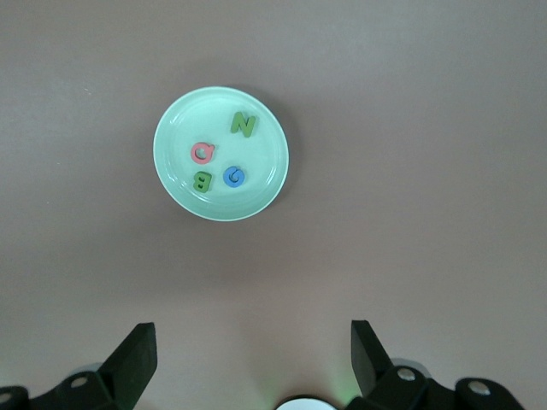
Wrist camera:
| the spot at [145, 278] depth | 59.9 cm |
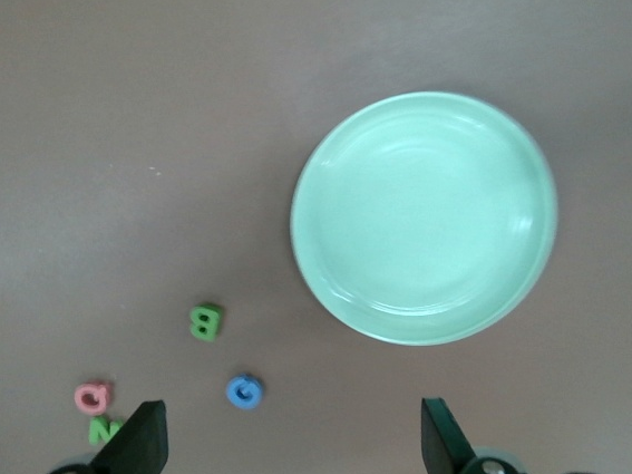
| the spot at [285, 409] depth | 41.1 cm |
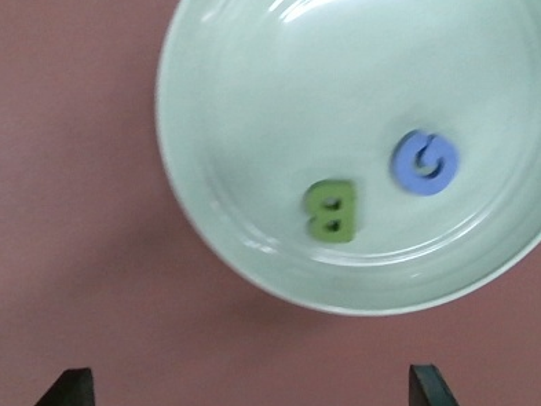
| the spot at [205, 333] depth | 30.3 cm |
